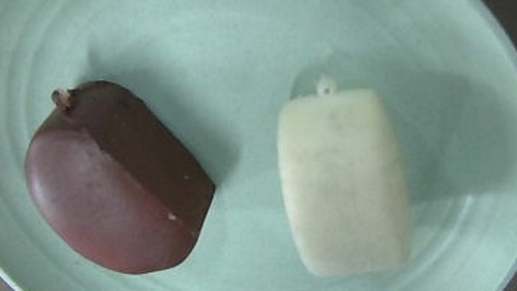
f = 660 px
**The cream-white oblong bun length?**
Somewhere around 6.3 cm.

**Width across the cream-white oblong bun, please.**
Roughly 3.6 cm.

